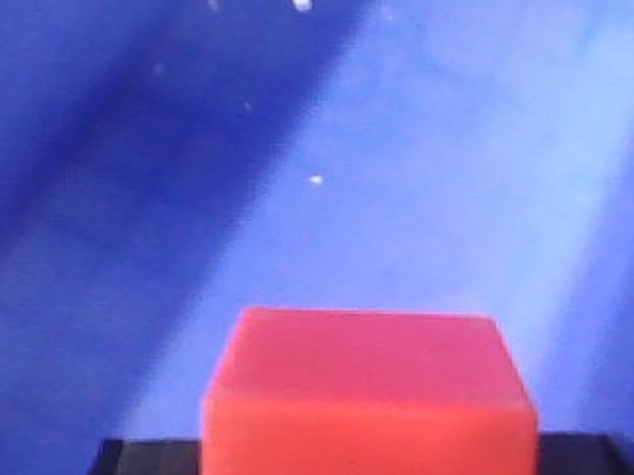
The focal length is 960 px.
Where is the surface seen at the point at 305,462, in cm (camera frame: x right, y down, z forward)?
(-0.1, 2.2, 9.5)

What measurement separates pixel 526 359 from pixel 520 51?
135 mm

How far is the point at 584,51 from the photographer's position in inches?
15.35

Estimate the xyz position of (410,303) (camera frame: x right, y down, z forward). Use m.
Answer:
(0.033, 0.023, 0.336)

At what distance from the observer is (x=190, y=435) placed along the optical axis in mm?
310

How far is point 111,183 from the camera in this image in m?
0.350

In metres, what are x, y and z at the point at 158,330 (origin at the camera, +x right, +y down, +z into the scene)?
(-0.053, 0.032, 0.326)

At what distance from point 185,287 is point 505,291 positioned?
0.114m

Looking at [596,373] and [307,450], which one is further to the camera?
[596,373]

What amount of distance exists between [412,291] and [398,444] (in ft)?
0.806

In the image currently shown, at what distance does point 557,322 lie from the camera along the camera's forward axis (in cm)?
33.5

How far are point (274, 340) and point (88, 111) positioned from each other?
0.257 metres

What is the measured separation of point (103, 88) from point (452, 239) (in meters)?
0.139

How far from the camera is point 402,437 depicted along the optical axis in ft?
0.308

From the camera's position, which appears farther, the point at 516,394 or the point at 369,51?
the point at 369,51

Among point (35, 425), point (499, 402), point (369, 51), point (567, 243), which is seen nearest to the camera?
point (499, 402)

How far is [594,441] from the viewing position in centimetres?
10.7

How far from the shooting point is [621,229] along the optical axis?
1.158 feet

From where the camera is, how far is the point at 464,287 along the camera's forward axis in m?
0.340

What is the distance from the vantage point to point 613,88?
0.381 metres

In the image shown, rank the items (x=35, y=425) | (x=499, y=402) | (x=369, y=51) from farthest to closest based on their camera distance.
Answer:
(x=369, y=51) → (x=35, y=425) → (x=499, y=402)

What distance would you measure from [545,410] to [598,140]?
0.374 ft

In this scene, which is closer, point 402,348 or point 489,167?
point 402,348
